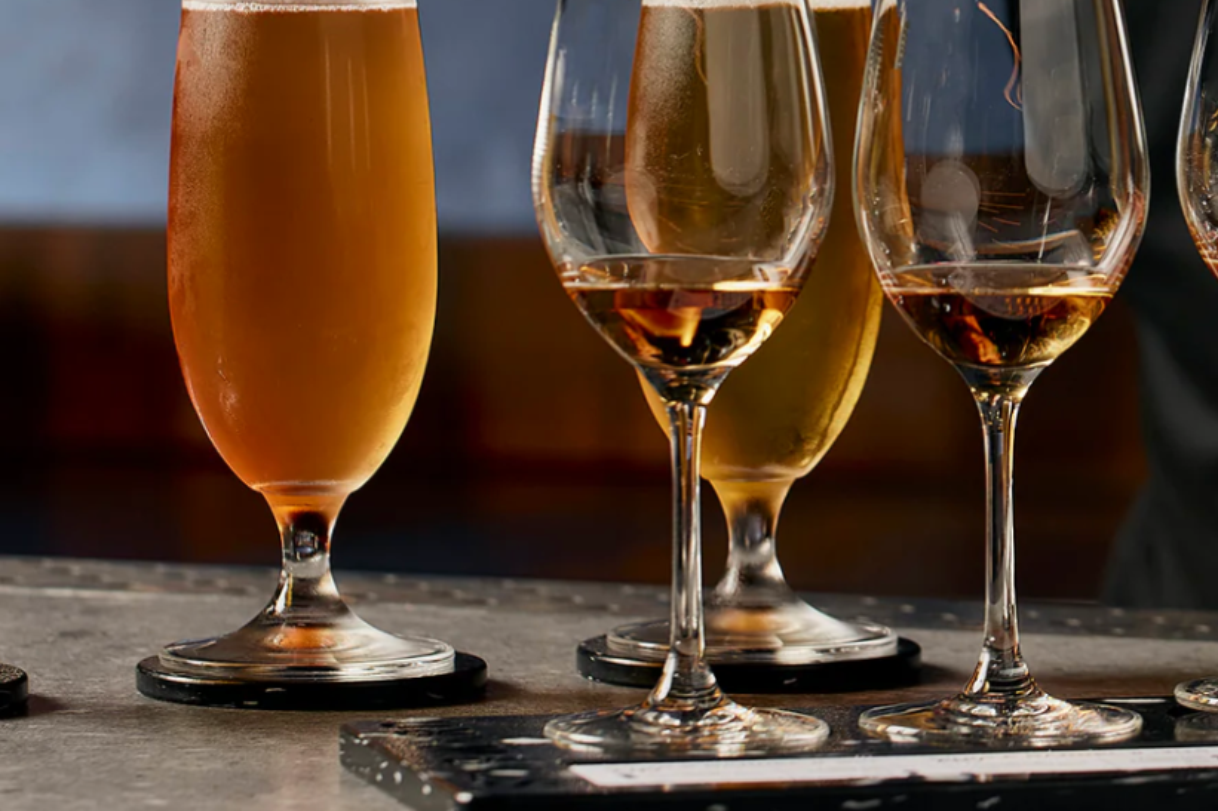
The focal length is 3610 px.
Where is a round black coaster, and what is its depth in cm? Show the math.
Position in the image: (313, 693)
Edges: (135, 688), (484, 685)
Apparent size = √((484 - 135)² + (688 - 685)²) = 349 px
Actual size ≈ 10.0 cm
Distance from the camera = focal length · actual size / apparent size = 3610 · 10.0 / 349 = 103.4 cm
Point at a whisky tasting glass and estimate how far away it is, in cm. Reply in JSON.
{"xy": [997, 229], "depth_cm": 92.5}
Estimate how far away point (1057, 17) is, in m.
0.928
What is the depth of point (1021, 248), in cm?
92.9
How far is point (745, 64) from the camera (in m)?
0.919
